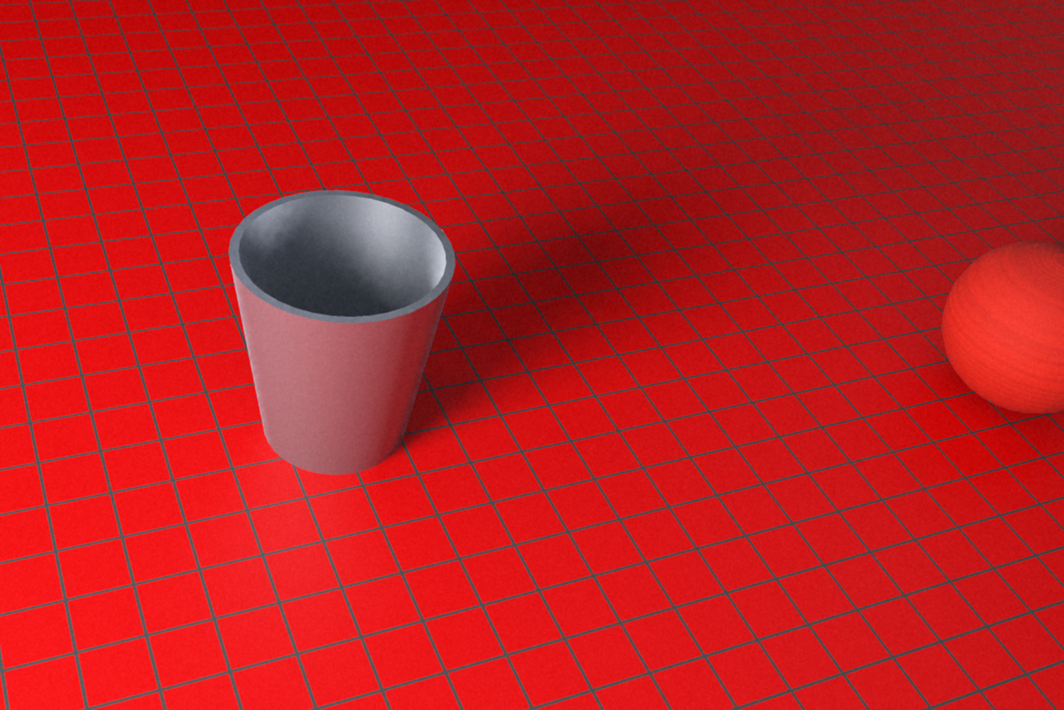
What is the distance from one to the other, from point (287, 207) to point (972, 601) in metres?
0.266

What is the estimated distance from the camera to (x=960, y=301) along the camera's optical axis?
0.484 m

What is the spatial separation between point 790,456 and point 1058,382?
10.5 cm

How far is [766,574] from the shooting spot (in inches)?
16.40

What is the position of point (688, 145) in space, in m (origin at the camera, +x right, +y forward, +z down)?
(0.080, 0.630, -0.106)

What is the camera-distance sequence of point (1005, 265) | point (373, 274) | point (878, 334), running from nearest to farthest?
point (373, 274)
point (1005, 265)
point (878, 334)

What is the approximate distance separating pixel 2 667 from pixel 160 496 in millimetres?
75

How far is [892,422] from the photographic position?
486 mm

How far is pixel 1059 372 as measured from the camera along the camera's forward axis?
0.463 metres

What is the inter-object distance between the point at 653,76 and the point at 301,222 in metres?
0.322

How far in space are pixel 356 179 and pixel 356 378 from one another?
19.8cm

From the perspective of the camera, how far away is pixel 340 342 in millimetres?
374

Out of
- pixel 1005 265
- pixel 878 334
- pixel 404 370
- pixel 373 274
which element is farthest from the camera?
pixel 878 334

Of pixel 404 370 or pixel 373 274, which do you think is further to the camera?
pixel 373 274

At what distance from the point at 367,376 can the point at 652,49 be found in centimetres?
38.8

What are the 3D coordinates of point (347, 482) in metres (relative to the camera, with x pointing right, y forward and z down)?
(-0.063, 0.421, 0.043)

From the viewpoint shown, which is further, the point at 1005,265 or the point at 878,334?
the point at 878,334

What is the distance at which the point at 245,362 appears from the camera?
460mm

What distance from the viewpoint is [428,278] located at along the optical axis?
1.363 feet

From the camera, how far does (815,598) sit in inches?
16.20

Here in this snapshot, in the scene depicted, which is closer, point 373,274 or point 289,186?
point 373,274

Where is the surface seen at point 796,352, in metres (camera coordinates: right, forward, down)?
(0.109, 0.512, -0.001)

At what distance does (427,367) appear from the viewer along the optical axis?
47.2 cm
